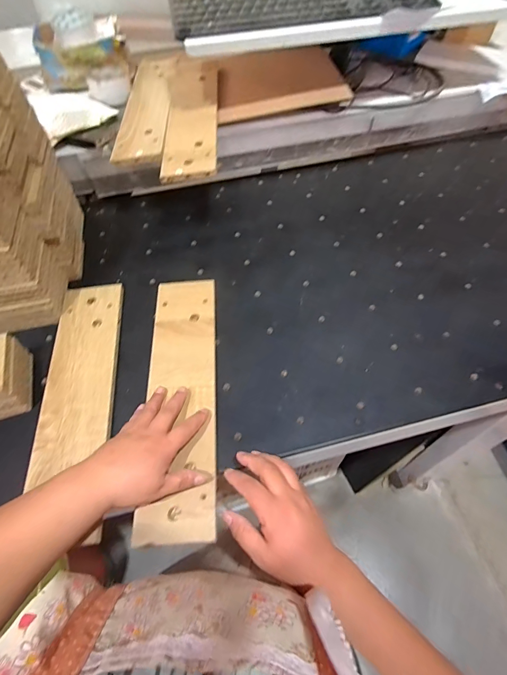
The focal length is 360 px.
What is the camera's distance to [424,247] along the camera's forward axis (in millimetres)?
636

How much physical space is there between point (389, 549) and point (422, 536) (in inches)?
4.67

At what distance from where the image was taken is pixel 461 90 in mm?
727

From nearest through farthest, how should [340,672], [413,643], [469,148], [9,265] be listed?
[340,672], [413,643], [9,265], [469,148]

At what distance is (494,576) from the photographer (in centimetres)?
111.4

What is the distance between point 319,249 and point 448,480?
107.5cm

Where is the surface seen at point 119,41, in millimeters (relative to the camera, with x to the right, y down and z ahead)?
(-267, -589, 717)

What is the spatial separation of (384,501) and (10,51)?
6.187ft

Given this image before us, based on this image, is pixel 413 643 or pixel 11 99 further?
pixel 11 99

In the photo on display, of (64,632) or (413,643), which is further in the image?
(413,643)

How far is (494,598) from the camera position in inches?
40.92

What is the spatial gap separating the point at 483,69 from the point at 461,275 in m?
0.499

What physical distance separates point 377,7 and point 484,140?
16.27 inches

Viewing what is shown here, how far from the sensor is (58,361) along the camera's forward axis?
0.510 meters

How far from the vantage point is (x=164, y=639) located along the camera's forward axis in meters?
0.231

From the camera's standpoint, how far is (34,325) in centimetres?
55.1

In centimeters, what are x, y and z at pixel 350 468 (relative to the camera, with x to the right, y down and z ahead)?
(34.1, 46.0, 126.4)

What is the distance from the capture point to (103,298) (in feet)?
1.897

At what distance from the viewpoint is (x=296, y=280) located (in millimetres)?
603

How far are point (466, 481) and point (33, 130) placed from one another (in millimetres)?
1505

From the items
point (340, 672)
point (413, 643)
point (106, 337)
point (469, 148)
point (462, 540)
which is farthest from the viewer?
point (462, 540)

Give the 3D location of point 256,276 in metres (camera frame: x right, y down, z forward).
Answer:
(0.005, -0.103, 0.614)
